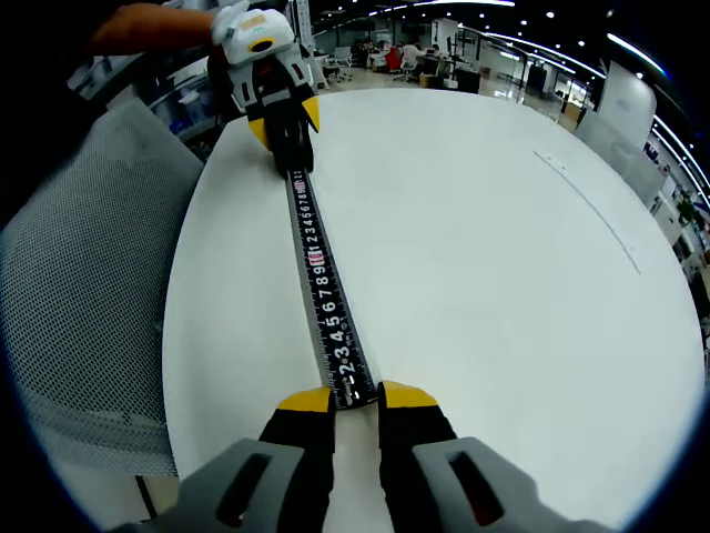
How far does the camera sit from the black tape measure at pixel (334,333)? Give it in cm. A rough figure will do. approx. 13cm
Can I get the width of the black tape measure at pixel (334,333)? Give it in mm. approx. 26mm
